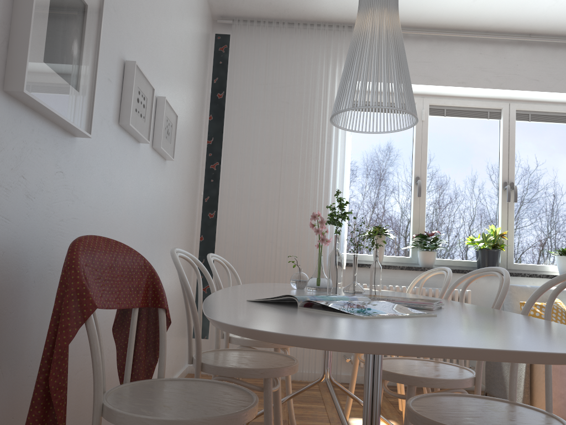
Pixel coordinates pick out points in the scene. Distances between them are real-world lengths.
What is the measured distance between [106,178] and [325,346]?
147 cm

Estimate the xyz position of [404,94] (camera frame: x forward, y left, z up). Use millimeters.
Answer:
(1548, -385, 400)

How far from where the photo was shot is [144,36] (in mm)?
2284

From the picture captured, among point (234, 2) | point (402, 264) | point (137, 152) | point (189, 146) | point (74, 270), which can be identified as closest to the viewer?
point (74, 270)

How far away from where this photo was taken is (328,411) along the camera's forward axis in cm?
303

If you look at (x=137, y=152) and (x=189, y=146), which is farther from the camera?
(x=189, y=146)

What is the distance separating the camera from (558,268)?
405 cm

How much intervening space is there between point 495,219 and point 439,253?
572mm

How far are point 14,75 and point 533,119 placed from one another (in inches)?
168

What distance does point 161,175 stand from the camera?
2.75m

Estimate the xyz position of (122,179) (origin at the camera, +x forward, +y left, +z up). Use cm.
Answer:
(210, 69, 18)

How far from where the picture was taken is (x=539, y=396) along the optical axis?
279 cm

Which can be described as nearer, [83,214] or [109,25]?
[83,214]

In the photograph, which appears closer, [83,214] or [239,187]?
[83,214]

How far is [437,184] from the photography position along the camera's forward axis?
4.26 meters

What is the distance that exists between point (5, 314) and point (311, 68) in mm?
3271

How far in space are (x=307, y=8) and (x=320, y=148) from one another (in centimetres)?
110

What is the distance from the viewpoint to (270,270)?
3.88 m

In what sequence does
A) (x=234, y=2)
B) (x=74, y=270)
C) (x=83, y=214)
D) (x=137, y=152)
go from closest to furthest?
(x=74, y=270)
(x=83, y=214)
(x=137, y=152)
(x=234, y=2)

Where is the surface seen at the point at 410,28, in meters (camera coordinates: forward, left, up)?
(4.08, -1.06, 1.60)

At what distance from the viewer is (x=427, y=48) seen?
411 cm

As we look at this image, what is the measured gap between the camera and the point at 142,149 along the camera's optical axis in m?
2.35

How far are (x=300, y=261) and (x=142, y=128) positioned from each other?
6.47 feet
